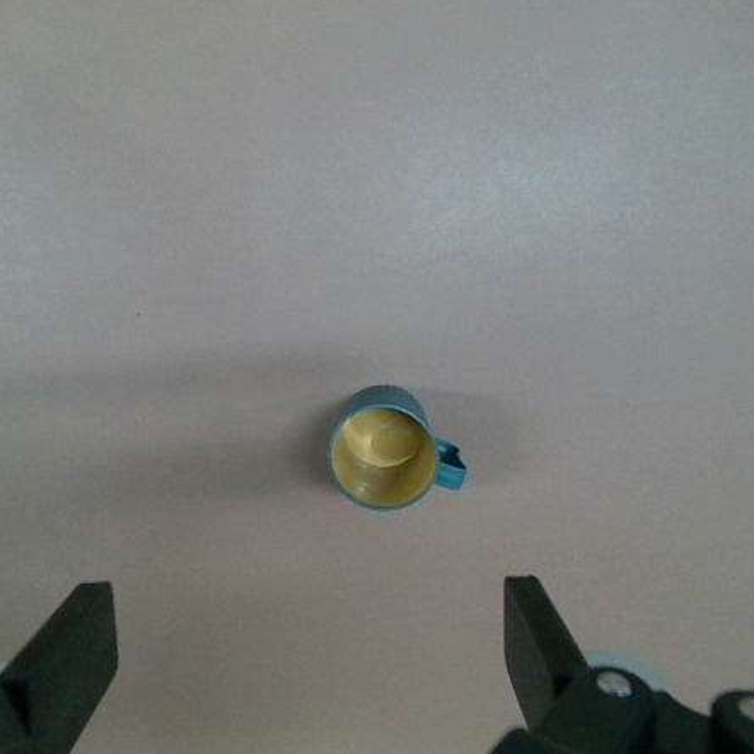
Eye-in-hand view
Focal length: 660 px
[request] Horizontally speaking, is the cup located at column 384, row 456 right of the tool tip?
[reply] yes
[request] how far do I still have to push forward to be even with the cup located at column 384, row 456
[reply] around 42 cm
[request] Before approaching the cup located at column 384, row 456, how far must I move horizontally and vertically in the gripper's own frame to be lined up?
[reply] right: 4 cm, down: 9 cm
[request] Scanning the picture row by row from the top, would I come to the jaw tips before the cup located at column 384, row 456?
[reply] no
